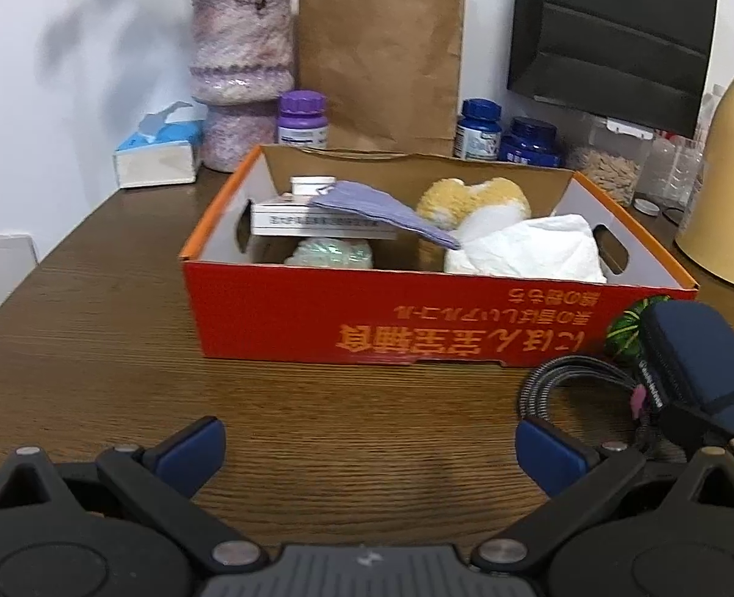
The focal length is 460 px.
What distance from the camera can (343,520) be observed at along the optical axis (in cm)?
19.0

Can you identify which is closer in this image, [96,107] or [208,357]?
[208,357]

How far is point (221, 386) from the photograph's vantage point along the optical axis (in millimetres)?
254

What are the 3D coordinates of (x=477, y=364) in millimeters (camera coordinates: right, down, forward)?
(71, 42, 284)

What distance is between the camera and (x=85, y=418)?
8.71 inches

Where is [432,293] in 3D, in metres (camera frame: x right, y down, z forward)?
(0.035, -0.003, 0.242)

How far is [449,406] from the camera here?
25.2 centimetres

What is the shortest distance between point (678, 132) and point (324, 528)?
62.3 centimetres

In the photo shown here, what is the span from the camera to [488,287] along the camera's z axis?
240 mm

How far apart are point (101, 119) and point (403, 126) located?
489 millimetres

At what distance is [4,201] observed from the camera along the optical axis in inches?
26.75

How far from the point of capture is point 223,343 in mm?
262

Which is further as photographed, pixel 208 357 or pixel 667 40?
pixel 667 40

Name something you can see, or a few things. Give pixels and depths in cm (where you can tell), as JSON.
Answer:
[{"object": "orange box", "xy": [424, 316], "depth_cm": 25.1}, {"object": "black braided cable", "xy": [570, 383]}]

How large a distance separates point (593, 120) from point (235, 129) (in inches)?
17.80

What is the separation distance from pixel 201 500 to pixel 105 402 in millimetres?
94

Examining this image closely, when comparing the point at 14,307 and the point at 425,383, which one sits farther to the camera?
the point at 14,307

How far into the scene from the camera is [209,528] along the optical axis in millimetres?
64
